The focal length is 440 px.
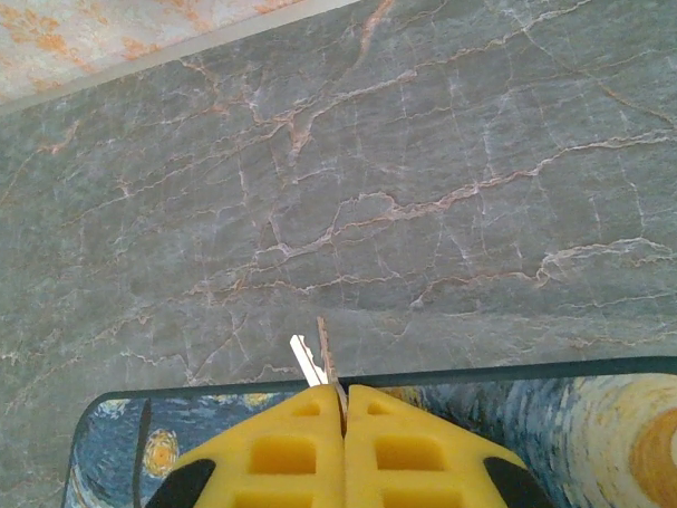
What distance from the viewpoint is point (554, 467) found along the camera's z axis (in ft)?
0.237

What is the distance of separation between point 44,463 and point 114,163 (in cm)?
19.4

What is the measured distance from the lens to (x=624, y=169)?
6.08 inches

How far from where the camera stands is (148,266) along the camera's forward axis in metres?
0.261

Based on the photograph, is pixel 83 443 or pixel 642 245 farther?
pixel 642 245

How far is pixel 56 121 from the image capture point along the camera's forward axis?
37.1cm

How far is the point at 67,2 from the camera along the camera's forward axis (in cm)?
32.2

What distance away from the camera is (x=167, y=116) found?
0.971ft

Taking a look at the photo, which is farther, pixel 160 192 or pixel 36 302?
pixel 36 302

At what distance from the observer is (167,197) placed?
272 millimetres

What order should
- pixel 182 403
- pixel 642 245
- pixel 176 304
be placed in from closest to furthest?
1. pixel 182 403
2. pixel 642 245
3. pixel 176 304

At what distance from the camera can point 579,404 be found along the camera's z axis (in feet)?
0.240

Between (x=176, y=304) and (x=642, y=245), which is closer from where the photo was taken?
(x=642, y=245)

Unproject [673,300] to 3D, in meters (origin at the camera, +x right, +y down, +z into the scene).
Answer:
(0.108, 0.015, 0.137)

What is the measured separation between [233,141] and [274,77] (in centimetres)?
4.5

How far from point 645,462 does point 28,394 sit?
13.09 inches

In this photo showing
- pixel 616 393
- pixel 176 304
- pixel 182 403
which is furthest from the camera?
pixel 176 304

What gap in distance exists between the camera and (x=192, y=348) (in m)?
0.228

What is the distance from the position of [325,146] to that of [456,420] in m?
0.168

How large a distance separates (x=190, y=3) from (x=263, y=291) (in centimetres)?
22.8

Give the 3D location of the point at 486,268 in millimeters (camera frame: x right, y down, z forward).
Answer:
(58, 6, 168)

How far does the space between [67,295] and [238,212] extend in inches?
5.74

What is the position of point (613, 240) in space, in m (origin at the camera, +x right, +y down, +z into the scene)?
(0.097, -0.005, 0.150)
